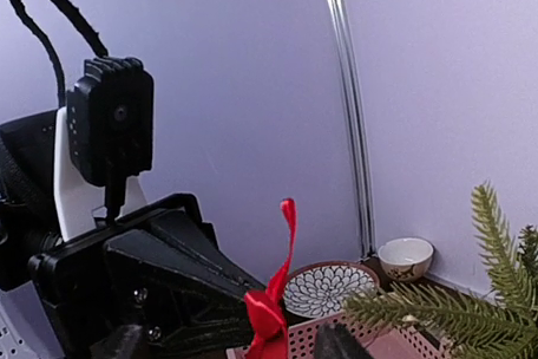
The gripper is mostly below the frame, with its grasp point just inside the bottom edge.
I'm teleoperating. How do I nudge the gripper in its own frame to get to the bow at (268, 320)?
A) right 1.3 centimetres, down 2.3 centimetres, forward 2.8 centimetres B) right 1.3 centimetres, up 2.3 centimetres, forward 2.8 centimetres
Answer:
A
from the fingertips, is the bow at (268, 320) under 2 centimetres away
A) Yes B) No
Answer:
B
